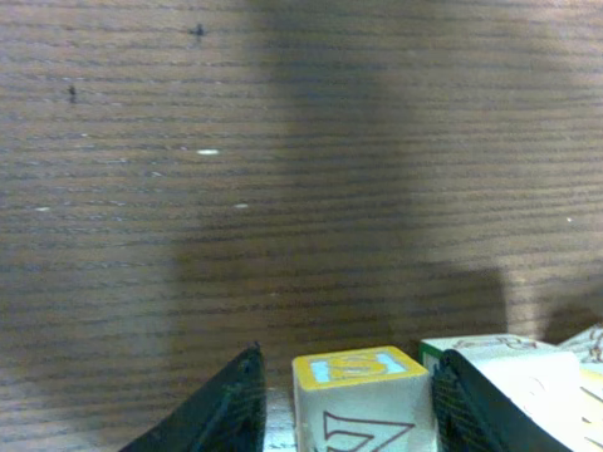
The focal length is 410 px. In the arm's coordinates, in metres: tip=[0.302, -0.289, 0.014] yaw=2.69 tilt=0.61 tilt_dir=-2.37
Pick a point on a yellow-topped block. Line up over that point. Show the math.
Yellow-topped block: at (361, 392)
Where the gripper would land: (347, 370)
Error right in the picture ≈ -0.001 m
Error up in the picture ≈ 0.000 m
Picture right, in the arm's axes = (cos(yaw), sin(yaw)) = (cos(2.69), sin(2.69)) = (-0.900, 0.436)
Picture up, in the arm's axes = (-sin(yaw), cos(yaw)) = (-0.436, -0.900)
Move = error right * picture right + error up * picture up = -0.001 * (-0.900, 0.436) + 0.000 * (-0.436, -0.900) = (0.001, 0.000) m
New position = tip + move = (0.302, -0.289) + (0.001, 0.000) = (0.303, -0.289) m
Distance to move = sqrt(0.001^2 + 0.000^2) = 0.001 m
Lined up to begin with (within 0.02 m)? 0.001 < 0.02, so yes
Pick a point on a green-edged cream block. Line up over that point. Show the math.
Green-edged cream block: at (498, 369)
Where the gripper would land: (347, 370)
Error right in the picture ≈ 0.034 m
Error up in the picture ≈ 0.001 m
Picture right, in the arm's axes = (cos(yaw), sin(yaw)) = (cos(2.69), sin(2.69)) = (-0.900, 0.436)
Picture up, in the arm's axes = (-sin(yaw), cos(yaw)) = (-0.436, -0.900)
Move = error right * picture right + error up * picture up = 0.034 * (-0.900, 0.436) + 0.001 * (-0.436, -0.900) = (-0.031, 0.014) m
New position = tip + move = (0.302, -0.289) + (-0.031, 0.014) = (0.271, -0.275) m
Distance to move = sqrt((-0.031)^2 + 0.014^2) = 0.034 m
Lined up to begin with (within 0.02 m)? 0.034 >= 0.02, so no
